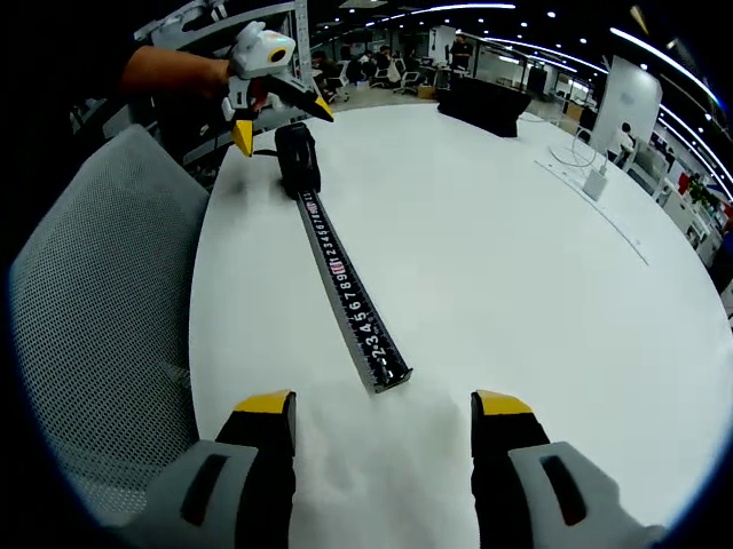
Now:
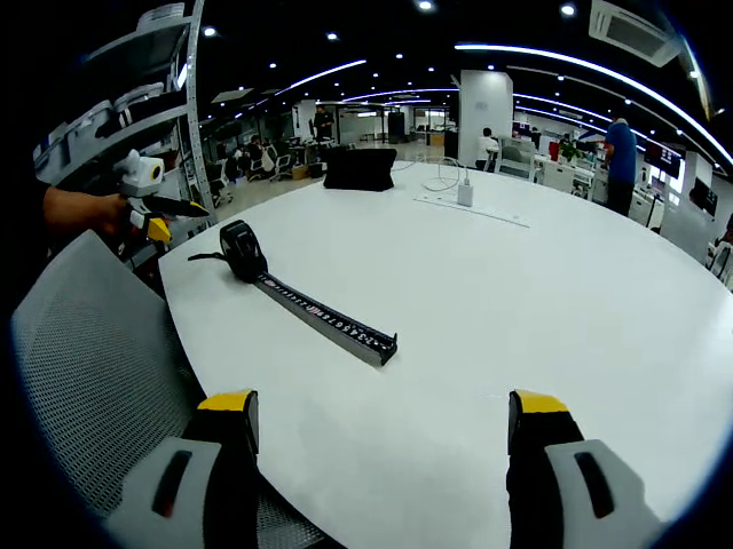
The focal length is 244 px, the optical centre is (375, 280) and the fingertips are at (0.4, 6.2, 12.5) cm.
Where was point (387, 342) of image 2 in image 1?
[399, 368]
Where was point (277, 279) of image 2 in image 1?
[322, 204]
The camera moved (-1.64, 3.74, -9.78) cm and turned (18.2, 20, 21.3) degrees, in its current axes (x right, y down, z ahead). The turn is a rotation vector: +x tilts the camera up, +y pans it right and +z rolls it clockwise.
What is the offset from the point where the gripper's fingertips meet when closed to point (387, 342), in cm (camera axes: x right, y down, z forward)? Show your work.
In image 1: (399, 368)
Lens distortion: small
Corrected for the turn = (399, 368) rotated by (-18.2, -20, -21.3) degrees = (364, 468)
Disparity in y = 468 - 342 = 126 px
Pixels from centre = 468 - 280 = 188 px
Depth = (focal length * move down - pixels from centre * move ahead) / disparity = (244 * 3.74 - 188 * (-9.78)) / 126 = (912.56 - (-1838.64)) / 126 = 2751.2 / 126 = 21.8 cm
Right of the camera ≈ 1.1 cm
Down from the camera ≈ 5.7 cm
From the fingertips = (right, down, depth) - fingertips = (1.1, 5.7, 21.8) - (0.4, 6.2, 12.5) = (0.7, -0.5, 9.3) cm
Between the fingers? no
